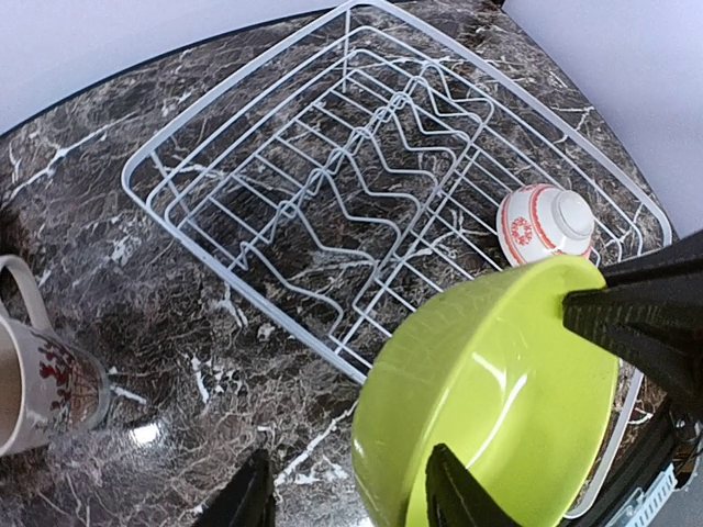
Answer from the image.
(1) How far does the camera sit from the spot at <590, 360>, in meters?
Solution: 0.122 m
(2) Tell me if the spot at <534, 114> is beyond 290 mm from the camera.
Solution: Yes
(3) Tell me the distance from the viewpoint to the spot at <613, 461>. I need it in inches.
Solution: 12.2 in
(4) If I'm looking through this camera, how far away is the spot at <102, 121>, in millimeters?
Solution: 356 mm
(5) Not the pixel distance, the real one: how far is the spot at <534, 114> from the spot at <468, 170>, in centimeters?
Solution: 17.8 cm
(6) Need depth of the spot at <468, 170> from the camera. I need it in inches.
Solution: 15.7 in
